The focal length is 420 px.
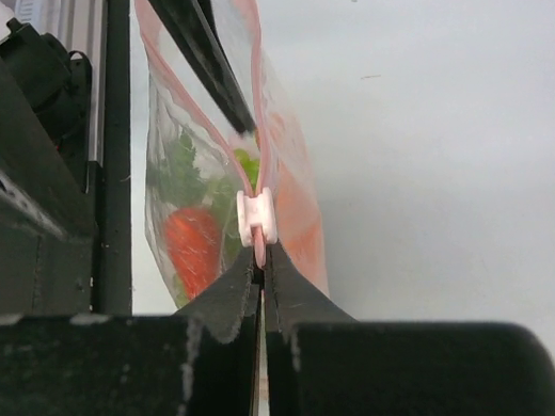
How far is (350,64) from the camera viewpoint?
0.552 meters

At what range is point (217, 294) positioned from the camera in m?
0.093

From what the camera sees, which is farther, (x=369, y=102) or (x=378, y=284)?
(x=369, y=102)

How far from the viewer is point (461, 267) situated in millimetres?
446

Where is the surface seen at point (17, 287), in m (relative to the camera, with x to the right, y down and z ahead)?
(-0.274, 0.084, 0.431)

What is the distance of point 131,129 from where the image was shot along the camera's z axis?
0.517 m

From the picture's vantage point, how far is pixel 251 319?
80 mm

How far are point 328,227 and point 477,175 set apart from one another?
188 millimetres

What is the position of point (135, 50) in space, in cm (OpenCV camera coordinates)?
(-19.9, -21.9, 56.8)

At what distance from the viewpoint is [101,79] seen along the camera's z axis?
54.4 cm

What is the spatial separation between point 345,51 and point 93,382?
0.585 metres

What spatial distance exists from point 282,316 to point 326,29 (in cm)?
56.9

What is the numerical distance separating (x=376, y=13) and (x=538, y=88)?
0.235 metres

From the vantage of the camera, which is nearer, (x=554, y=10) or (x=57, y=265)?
(x=57, y=265)

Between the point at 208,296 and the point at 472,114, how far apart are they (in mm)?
517

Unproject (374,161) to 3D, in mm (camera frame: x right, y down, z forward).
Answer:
(114, -55, 496)

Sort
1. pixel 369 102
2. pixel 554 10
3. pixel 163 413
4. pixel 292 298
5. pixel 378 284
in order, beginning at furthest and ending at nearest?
1. pixel 554 10
2. pixel 369 102
3. pixel 378 284
4. pixel 292 298
5. pixel 163 413

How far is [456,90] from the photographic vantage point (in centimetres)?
53.4

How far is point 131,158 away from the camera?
1.641ft

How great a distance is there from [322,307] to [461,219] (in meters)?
0.427

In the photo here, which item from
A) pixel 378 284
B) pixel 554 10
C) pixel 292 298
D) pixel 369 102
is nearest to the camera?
pixel 292 298

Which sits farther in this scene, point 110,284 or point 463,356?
point 110,284

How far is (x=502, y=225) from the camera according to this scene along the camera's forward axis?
0.463m
